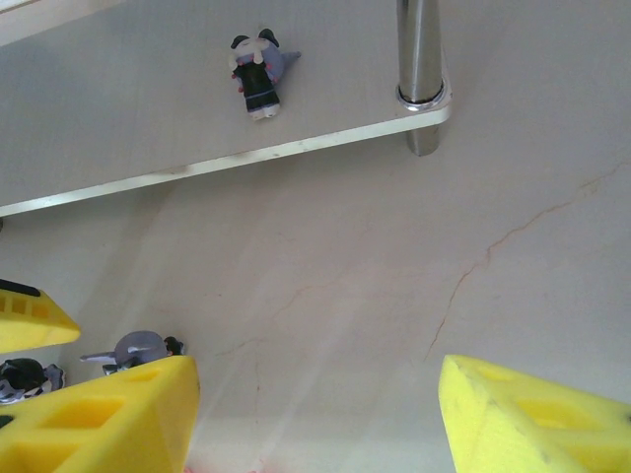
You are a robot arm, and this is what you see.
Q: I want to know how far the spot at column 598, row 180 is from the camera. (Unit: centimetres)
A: 26.0 centimetres.
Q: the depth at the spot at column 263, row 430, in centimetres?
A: 27.5 centimetres.
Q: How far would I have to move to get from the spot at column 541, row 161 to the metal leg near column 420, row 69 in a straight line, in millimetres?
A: 124 millimetres.
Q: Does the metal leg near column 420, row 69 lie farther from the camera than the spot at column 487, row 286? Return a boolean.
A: False
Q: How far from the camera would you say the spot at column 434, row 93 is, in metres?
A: 0.237 metres.
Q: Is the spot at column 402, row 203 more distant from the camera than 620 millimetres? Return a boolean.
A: False
